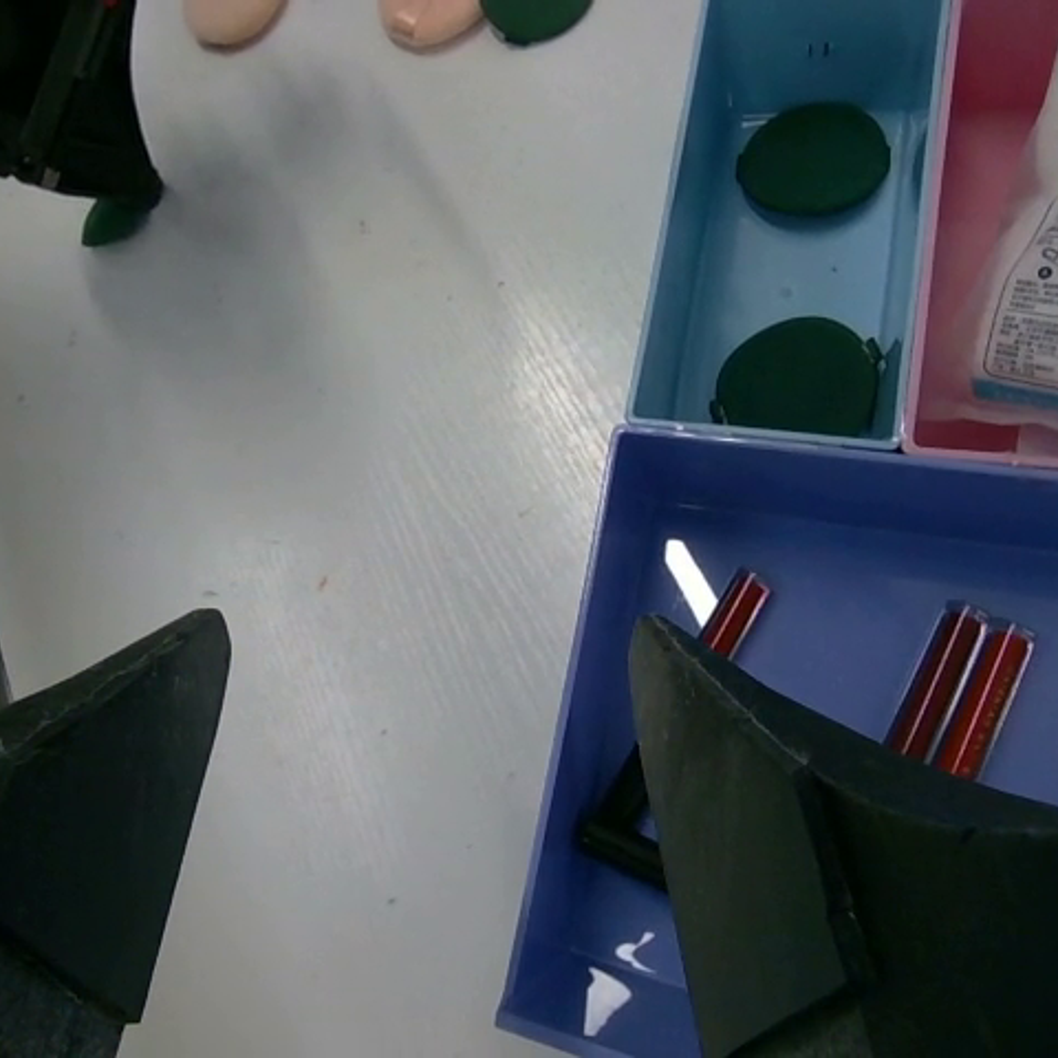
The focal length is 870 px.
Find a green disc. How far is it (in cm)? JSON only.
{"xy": [818, 159], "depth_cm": 31.8}
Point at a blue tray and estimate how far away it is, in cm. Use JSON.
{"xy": [862, 541], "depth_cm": 28.6}
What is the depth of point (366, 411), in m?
0.366
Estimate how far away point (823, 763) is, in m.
0.083
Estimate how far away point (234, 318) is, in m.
0.402
